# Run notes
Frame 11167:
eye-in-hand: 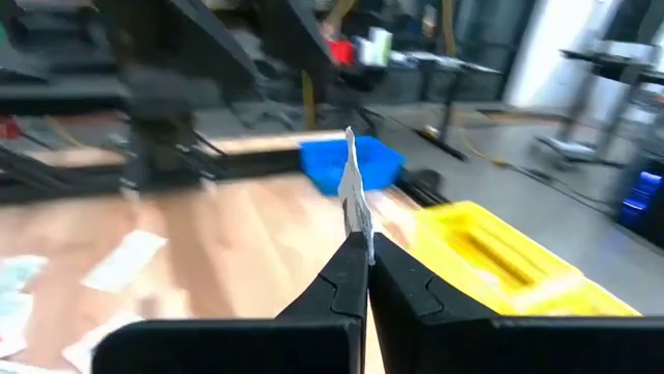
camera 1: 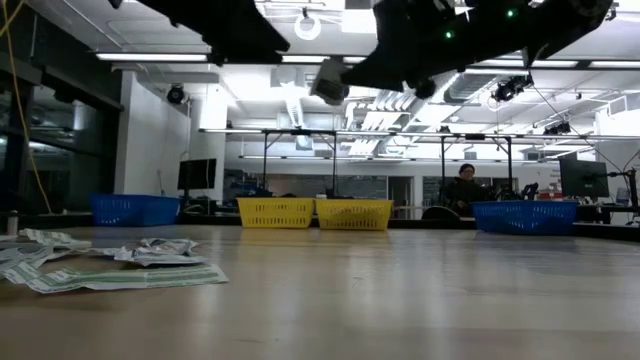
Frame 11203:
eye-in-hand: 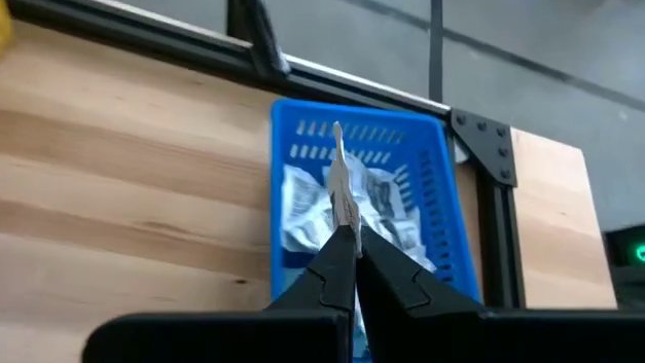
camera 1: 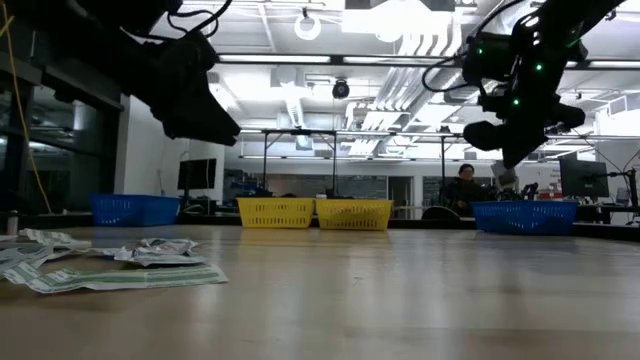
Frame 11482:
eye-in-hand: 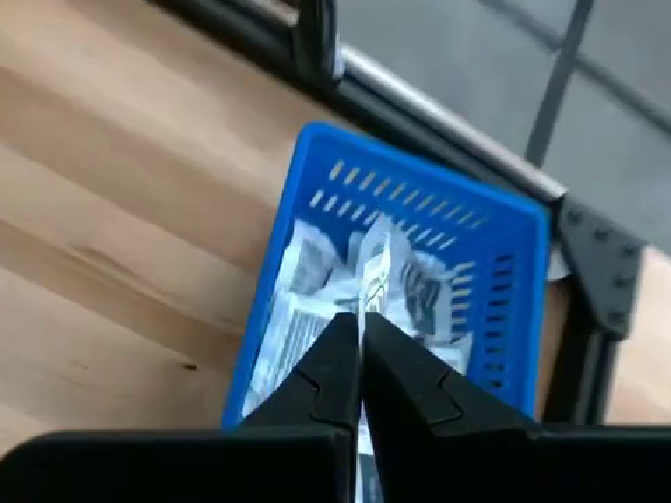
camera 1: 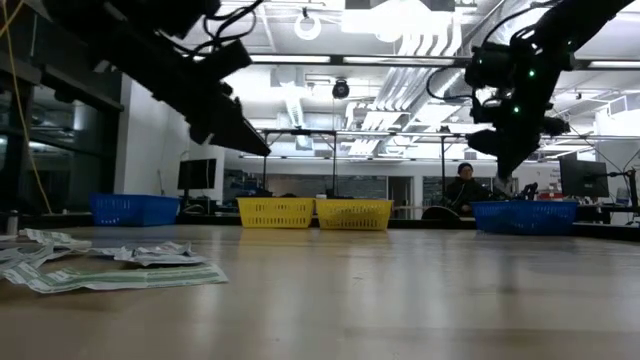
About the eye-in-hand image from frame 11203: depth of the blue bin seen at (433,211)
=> 8.3 in.
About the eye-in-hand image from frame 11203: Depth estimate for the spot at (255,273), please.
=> 8.0 in.
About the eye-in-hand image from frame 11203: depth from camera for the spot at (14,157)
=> 7.6 in.
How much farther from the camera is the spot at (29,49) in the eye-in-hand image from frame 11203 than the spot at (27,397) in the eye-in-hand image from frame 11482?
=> 2.2 in.
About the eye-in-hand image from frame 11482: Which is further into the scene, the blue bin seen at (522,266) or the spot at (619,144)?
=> The spot at (619,144).
